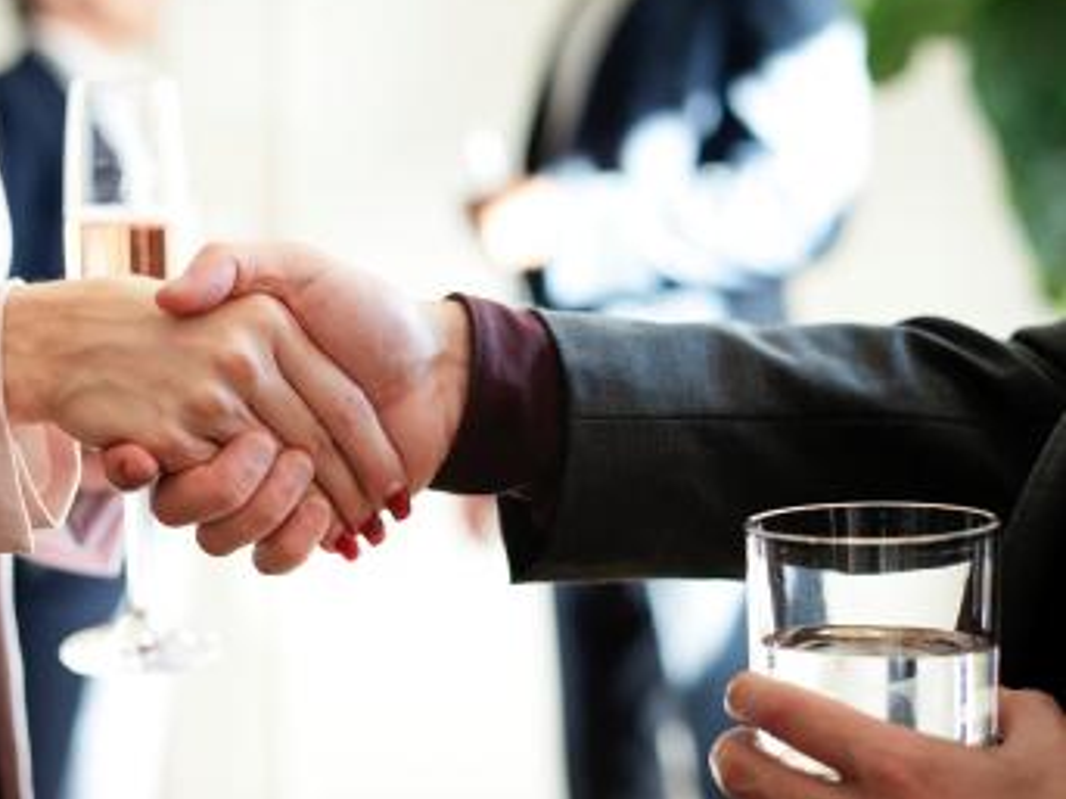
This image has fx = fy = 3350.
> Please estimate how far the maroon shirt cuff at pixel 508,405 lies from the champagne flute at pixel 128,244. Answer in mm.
166 mm.
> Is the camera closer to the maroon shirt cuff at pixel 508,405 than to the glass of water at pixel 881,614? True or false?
False.
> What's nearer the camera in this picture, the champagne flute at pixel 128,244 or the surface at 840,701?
The surface at 840,701.
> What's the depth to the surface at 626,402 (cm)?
132.8 cm.
